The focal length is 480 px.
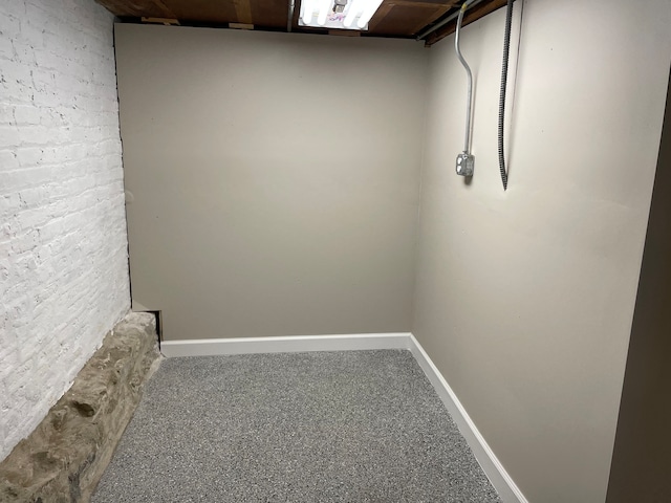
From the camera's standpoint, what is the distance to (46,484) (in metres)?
1.57

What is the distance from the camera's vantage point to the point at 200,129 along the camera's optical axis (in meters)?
2.91

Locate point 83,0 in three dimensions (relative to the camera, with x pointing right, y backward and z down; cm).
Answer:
(-121, -230, -121)

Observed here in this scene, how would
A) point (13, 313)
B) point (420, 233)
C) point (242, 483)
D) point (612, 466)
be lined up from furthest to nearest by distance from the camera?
point (420, 233)
point (242, 483)
point (13, 313)
point (612, 466)

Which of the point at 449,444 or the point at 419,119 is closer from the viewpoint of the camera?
the point at 449,444

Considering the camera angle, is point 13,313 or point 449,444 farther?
point 449,444

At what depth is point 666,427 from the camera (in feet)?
4.18

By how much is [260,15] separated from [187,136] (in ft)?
2.72

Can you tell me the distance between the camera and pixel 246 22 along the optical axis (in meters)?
2.74

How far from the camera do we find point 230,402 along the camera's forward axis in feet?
8.66

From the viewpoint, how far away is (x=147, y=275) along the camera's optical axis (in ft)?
10.0

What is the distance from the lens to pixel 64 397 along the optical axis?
2.06 m

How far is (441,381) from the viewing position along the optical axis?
8.93ft

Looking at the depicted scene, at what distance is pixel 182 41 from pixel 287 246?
4.50ft

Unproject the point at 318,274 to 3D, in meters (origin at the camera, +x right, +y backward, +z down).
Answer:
(-0.12, -3.22, 0.15)

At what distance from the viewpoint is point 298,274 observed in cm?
320

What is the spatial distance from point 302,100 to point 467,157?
1172 mm

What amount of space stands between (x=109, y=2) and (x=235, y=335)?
2.06 m

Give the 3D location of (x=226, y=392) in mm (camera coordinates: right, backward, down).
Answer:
(-623, -2748, 809)

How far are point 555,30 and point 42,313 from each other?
2151mm

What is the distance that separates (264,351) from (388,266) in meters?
1.03

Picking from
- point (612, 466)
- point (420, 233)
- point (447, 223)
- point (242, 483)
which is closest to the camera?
point (612, 466)
